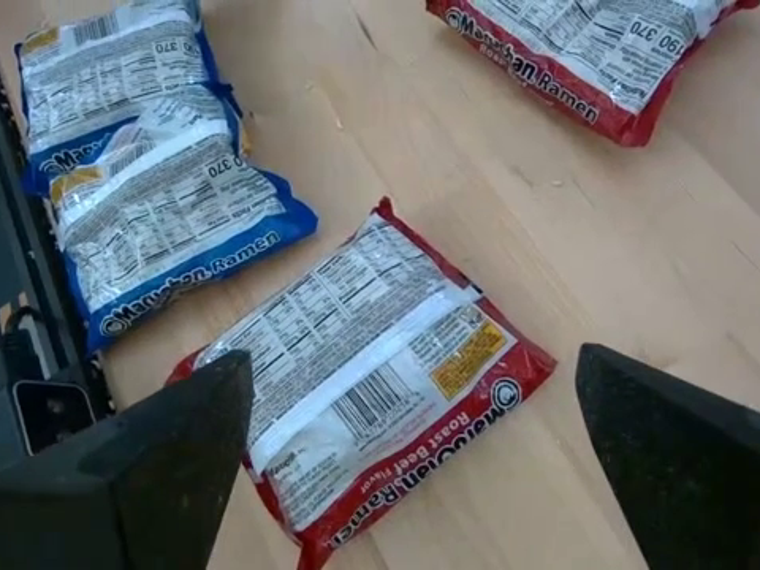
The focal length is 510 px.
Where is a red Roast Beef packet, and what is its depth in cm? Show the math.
Location: (361, 380)
Edge pixels: (247, 467), (471, 283)
Apparent size = √((471 − 247)² + (467 − 283)²) = 290 px
Actual size ≈ 12.1 cm
Distance from the camera = focal length × actual size / apparent size = 510 × 12.1 / 290 = 21.3 cm
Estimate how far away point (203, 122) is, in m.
0.26
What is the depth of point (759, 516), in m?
0.06
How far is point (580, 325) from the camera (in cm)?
23.3
